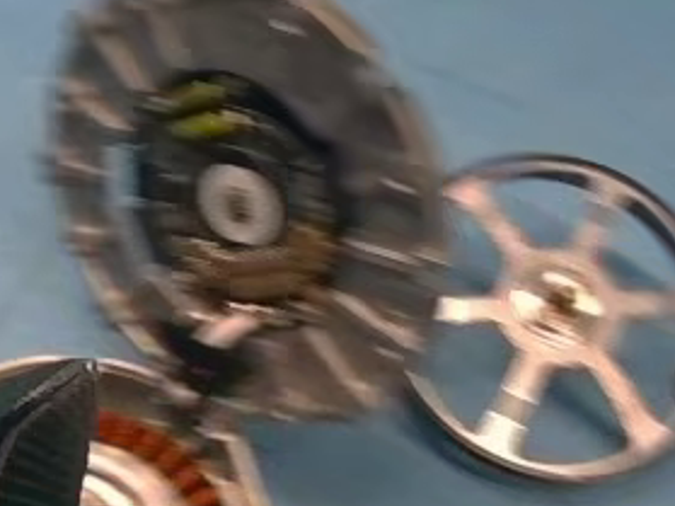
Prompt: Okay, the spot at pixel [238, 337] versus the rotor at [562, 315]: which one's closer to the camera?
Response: The spot at pixel [238, 337] sits closer.

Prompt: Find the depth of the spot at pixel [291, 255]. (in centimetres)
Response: Looks like 19.2 cm.

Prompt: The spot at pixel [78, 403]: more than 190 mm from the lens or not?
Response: No

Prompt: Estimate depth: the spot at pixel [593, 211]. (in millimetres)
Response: 277 mm or so.

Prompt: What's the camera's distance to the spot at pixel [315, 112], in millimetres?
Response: 175 mm, roughly.

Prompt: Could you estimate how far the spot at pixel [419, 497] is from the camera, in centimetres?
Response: Looks like 23.3 cm.

